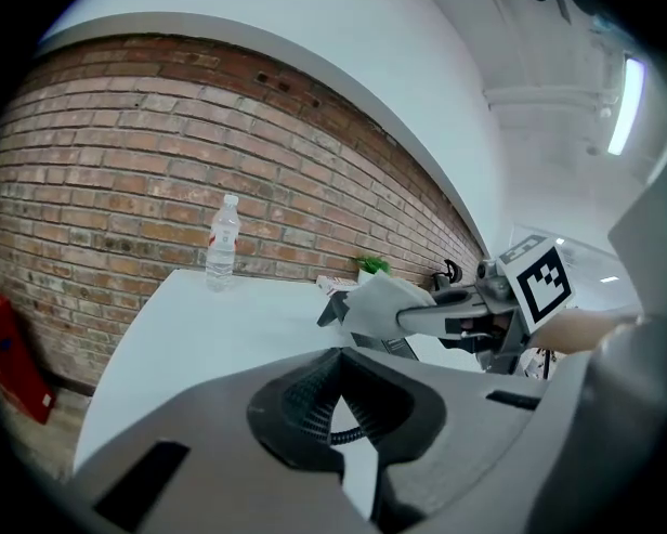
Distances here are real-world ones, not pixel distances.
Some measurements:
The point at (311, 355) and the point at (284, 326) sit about 10 in from each other.
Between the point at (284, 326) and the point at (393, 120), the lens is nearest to the point at (284, 326).
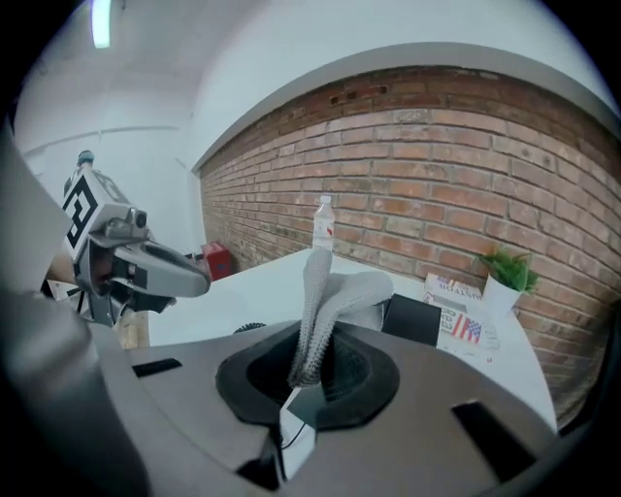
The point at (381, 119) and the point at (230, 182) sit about 47 in from each other.
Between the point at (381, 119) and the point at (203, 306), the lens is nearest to the point at (203, 306).
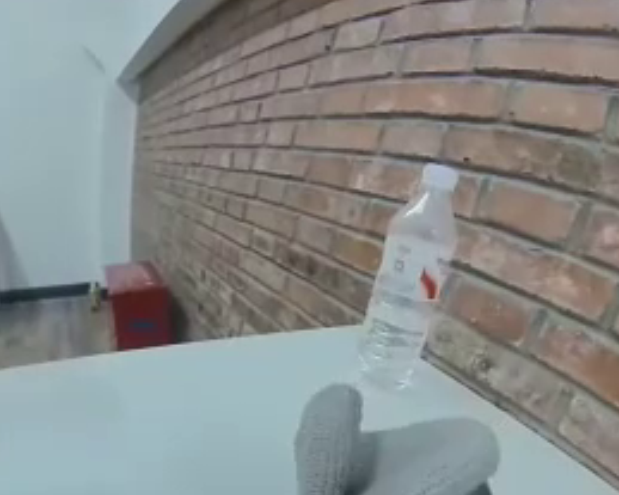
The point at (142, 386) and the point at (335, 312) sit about 15 in from each other.
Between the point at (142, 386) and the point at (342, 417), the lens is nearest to the point at (342, 417).
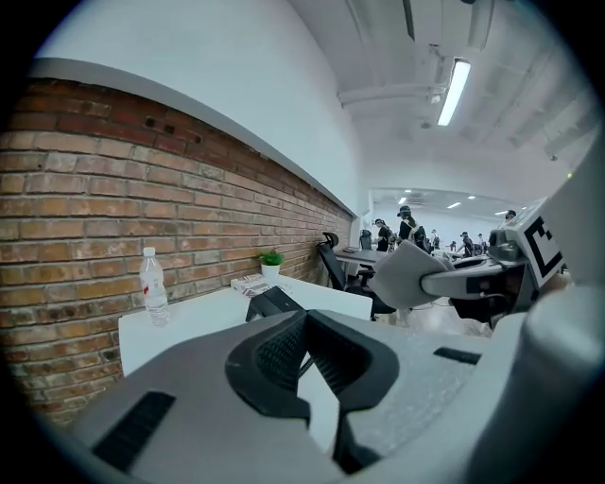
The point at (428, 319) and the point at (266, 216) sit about 106 in from each other.
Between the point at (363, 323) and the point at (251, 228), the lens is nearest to the point at (363, 323).
